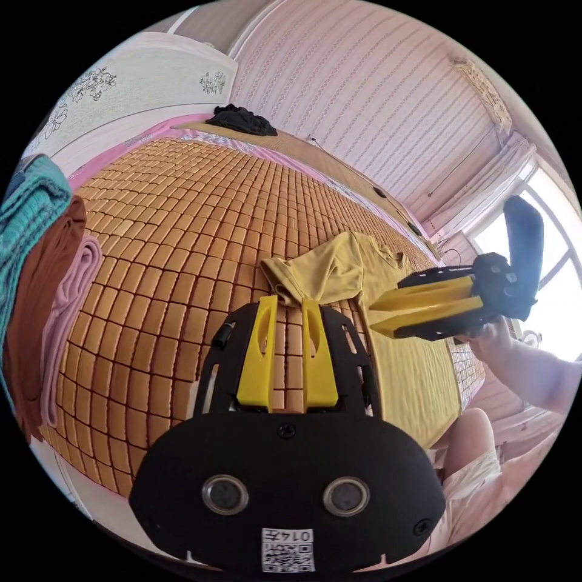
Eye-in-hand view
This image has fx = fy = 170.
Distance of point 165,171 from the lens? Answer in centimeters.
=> 26 cm
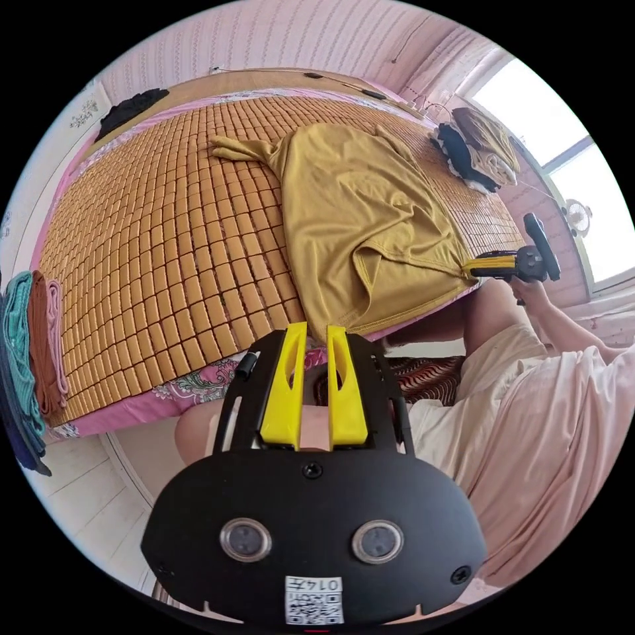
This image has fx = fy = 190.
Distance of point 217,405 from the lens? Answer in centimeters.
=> 21 cm
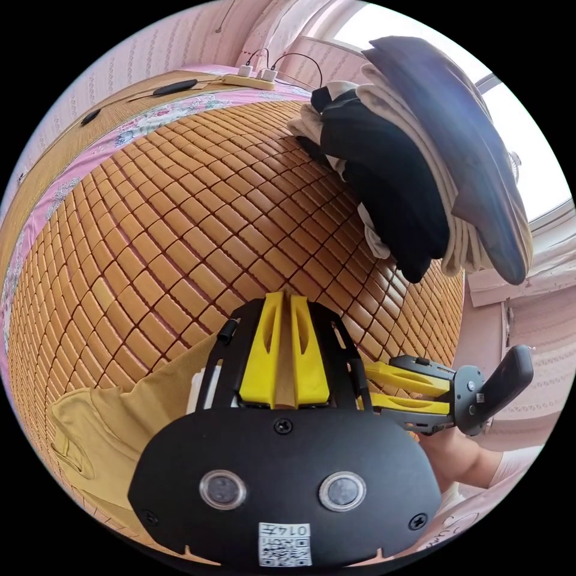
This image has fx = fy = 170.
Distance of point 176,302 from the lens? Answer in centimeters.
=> 14 cm
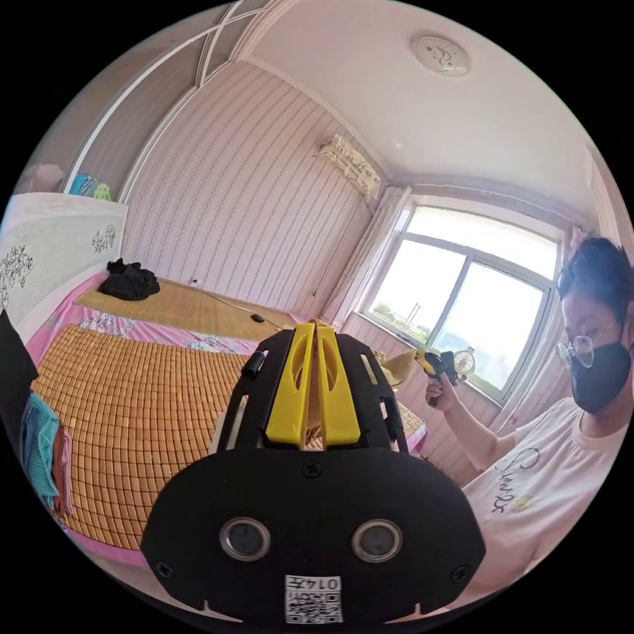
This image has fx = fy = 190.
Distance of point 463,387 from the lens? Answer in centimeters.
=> 136 cm
